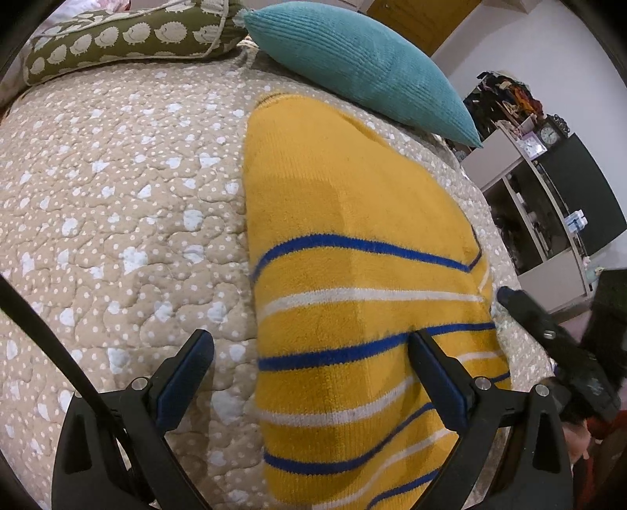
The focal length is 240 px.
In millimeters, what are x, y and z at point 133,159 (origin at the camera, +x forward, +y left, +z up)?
(141, 142, 84)

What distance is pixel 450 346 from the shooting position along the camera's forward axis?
124 millimetres

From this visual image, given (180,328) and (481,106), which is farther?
(481,106)

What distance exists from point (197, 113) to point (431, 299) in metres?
0.256

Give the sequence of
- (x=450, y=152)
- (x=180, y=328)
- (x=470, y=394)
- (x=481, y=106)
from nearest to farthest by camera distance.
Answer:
(x=470, y=394)
(x=180, y=328)
(x=450, y=152)
(x=481, y=106)

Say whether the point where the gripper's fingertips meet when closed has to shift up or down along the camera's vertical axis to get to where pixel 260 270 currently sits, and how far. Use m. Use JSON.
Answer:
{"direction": "up", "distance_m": 0.032}

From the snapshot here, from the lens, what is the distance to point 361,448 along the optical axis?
0.237 ft

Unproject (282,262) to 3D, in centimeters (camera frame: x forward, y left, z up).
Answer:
(9.9, 1.2, 0.1)

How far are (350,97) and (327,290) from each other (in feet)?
1.062

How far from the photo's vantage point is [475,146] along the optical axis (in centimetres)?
32.7

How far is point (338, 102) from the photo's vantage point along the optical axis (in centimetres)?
26.5

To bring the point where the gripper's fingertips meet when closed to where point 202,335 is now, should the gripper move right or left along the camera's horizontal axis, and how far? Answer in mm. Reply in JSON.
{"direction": "left", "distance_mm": 50}

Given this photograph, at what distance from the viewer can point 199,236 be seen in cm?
14.1

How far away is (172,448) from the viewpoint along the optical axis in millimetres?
83

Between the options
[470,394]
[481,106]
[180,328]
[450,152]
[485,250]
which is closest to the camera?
[470,394]

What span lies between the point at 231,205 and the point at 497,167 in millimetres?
1714

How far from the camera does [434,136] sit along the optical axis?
426mm

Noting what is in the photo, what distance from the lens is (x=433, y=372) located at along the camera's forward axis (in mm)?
84

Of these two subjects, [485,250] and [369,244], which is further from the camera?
[485,250]

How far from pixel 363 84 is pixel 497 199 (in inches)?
63.32

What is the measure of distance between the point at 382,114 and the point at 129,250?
39.1 centimetres

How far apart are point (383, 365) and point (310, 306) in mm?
39

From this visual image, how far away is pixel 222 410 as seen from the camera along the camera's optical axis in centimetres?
10.5

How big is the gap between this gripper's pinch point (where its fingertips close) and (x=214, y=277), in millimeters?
64

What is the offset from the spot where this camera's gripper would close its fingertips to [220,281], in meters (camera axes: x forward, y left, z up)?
(0.006, 0.054, 0.025)

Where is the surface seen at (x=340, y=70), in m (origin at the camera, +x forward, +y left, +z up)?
(0.243, -0.038, 0.257)

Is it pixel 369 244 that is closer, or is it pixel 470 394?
pixel 470 394
